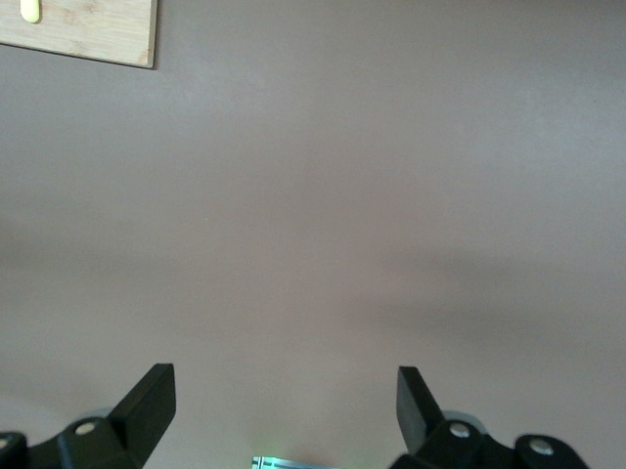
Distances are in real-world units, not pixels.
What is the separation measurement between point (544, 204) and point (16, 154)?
0.798 meters

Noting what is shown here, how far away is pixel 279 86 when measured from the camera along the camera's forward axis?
1.745 ft

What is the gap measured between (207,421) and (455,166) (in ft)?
1.953

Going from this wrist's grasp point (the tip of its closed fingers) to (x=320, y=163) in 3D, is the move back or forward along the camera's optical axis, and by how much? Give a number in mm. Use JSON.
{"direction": "forward", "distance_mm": 391}

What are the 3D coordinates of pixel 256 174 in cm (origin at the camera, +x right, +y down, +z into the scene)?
(-8.7, -9.2, 56.2)

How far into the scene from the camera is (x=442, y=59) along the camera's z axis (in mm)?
514

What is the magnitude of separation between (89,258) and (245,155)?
0.307m

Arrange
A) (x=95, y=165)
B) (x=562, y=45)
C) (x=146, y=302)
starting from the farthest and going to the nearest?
1. (x=146, y=302)
2. (x=95, y=165)
3. (x=562, y=45)

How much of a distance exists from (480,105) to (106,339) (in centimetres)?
69.7

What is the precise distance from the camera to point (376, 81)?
1.722ft

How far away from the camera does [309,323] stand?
0.614 m

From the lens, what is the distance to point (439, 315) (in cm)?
60.0

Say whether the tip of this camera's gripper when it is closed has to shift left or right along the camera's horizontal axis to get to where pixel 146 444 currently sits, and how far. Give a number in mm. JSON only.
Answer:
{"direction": "left", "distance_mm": 46}

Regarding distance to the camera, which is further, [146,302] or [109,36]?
[146,302]

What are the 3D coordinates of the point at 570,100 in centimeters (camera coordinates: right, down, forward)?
(35.4, -18.9, 52.0)

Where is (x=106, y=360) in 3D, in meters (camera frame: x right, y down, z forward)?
(-0.361, 0.214, 0.647)

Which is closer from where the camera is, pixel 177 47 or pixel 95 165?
pixel 177 47

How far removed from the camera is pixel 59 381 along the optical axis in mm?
660

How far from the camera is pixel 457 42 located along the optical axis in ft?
1.669

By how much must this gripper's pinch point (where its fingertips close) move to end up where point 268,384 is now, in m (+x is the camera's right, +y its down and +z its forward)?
(-0.069, 0.194, 0.480)

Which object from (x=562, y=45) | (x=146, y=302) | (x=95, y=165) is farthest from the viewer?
(x=146, y=302)

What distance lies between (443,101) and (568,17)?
188 millimetres

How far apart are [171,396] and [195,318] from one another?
497 millimetres

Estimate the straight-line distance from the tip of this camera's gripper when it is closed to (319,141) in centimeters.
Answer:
43.1

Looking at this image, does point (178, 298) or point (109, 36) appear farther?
point (178, 298)

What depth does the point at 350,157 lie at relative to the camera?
55.1 cm

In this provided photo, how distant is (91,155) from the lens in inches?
22.31
